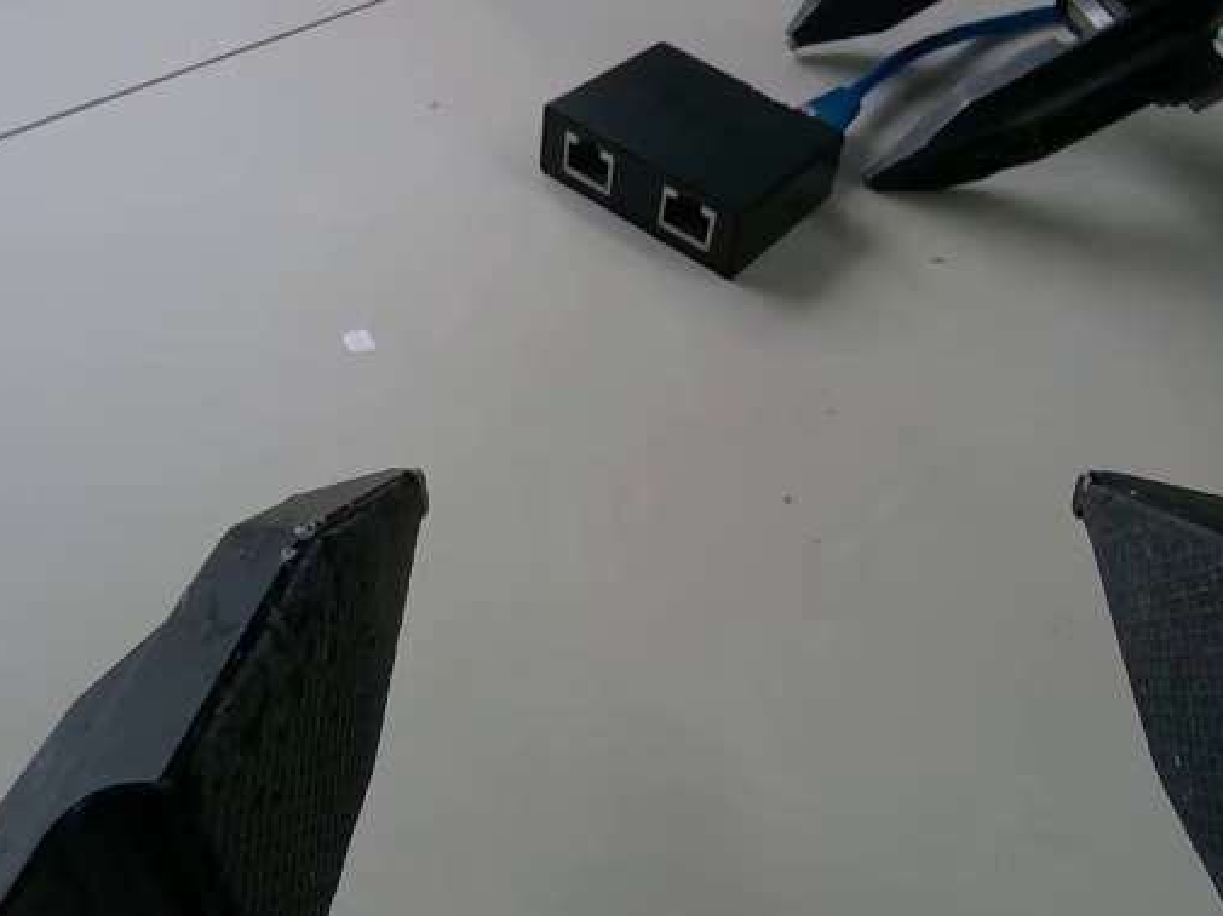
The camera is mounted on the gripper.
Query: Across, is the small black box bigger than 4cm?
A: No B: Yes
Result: B
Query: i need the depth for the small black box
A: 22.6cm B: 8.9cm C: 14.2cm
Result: A
